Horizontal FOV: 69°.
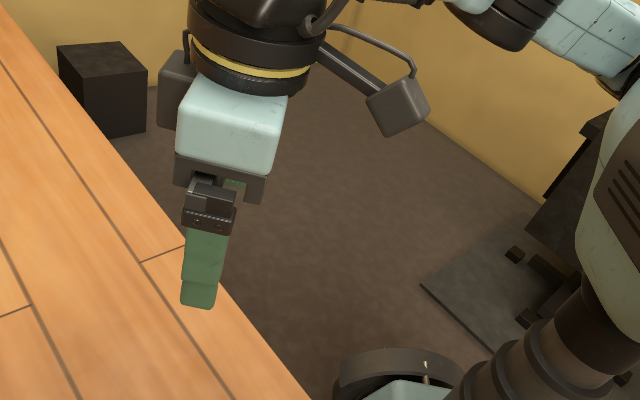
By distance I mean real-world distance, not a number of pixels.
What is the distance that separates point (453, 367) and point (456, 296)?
2.168 feet

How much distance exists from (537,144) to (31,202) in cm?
234.9

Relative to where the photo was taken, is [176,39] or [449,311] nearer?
[449,311]

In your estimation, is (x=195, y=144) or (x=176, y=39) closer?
(x=195, y=144)

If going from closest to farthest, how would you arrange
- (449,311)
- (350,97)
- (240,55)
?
(240,55) → (449,311) → (350,97)

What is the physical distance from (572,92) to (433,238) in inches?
39.16

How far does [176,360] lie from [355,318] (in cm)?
114.7

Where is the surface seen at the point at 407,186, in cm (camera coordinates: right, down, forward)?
(42.6, -6.6, 225.8)

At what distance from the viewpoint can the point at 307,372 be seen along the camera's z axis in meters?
1.390

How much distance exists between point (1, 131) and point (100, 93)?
3.900 ft

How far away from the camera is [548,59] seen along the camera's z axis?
2.234 meters

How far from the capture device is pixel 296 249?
5.745 feet

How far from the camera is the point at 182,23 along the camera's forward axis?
220.5cm

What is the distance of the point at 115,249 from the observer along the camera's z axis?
58.1 centimetres

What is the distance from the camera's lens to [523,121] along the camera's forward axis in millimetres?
2408

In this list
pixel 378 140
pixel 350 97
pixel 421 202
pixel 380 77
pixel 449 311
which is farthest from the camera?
pixel 380 77

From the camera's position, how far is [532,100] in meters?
2.344

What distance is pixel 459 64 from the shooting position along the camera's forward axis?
257.1 centimetres

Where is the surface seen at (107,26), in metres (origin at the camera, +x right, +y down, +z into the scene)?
(-0.907, -0.740, 1.979)

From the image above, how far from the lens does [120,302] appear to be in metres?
0.530

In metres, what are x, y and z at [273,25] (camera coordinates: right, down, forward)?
(-0.021, -0.078, 0.206)

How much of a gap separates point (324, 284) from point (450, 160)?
49.27 inches

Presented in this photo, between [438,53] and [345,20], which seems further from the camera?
[345,20]
